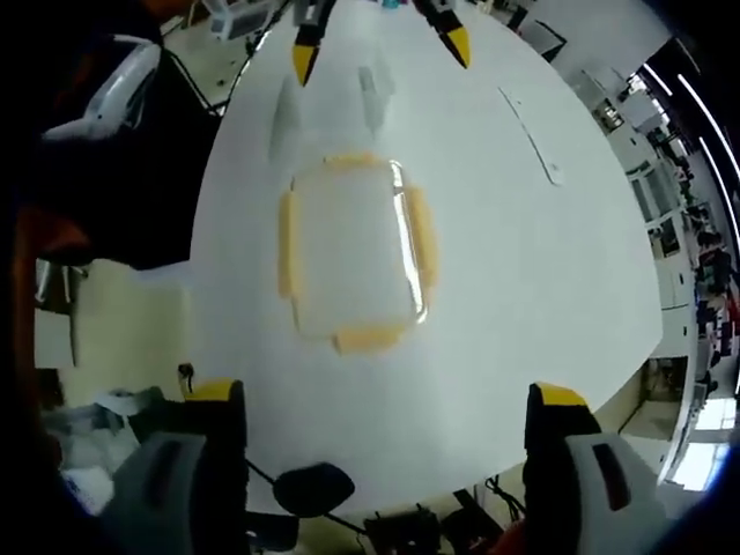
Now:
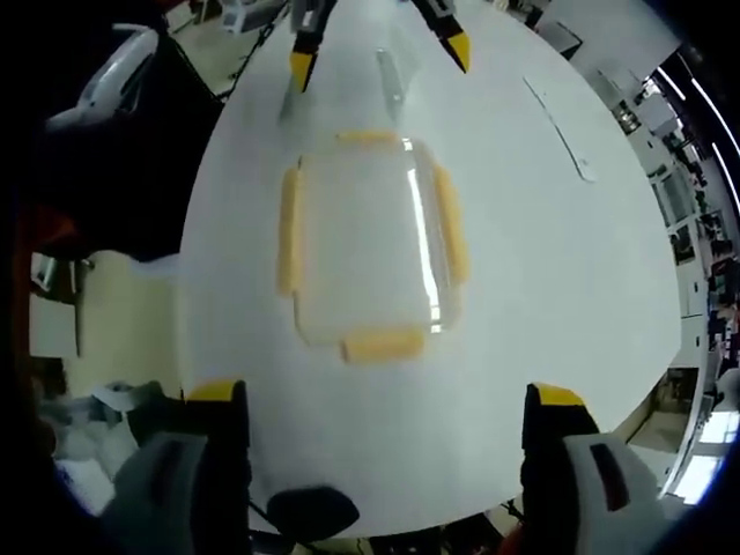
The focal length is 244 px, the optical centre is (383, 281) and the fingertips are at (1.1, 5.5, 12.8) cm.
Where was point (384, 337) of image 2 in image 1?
[371, 331]
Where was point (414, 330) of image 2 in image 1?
[397, 324]
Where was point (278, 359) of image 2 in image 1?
[278, 353]
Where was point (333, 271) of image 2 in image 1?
[326, 277]
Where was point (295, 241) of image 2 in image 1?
[293, 252]
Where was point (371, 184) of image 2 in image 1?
[356, 203]
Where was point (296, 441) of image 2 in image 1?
[297, 424]
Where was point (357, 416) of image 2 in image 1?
[350, 400]
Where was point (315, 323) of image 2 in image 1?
[311, 320]
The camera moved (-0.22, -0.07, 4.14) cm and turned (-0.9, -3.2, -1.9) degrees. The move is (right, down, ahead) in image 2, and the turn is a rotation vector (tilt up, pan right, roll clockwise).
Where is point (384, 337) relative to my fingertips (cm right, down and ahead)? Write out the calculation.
Match in image 1: (371, 331)
Lens distortion: small
Without the rotation = (371, 331) rotated by (0.9, 3.2, 1.9) degrees = (383, 327)
Disparity in y = 327 - 337 = -10 px
Pixels from centre = 327 - 281 = 46 px
Depth = (focal length * move down - pixels from centre * move ahead) / disparity = (244 * (-0.07) - 46 * 4.14) / (-10) = (-17.08 - 190.44) / (-10) = -207.52 / (-10) = 20.8 cm
Right of the camera ≈ 0.1 cm
Down from the camera ≈ 4.9 cm
Offset = (right, down, depth) - fingertips = (0.1, 4.9, 20.8) - (1.1, 5.5, 12.8) = (-1.0, -0.6, 8.0) cm
Would the fingertips close on that exact spot? no
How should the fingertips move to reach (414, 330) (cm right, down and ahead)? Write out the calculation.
Match in image 1: (397, 324)
Lens distortion: small
Without the rotation = (397, 324) rotated by (0.9, 3.2, 1.9) degrees = (409, 321)
Disparity in y = 321 - 330 = -9 px, too small to triangulate
Estimated depth ≈ 20.6 cm
Right of the camera = (x - centre x) * depth / focal length = (414 - 383) * 20.6 / 244 = 2.6 cm
Down from the camera = (y - centre y) * depth / focal length = (330 - 281) * 20.6 / 244 = 4.1 cm
Offset = (right, down, depth) - fingertips = (2.6, 4.1, 20.6) - (1.1, 5.5, 12.8) = (1.5, -1.4, 7.8) cm
Would the fingertips close on that exact spot? no
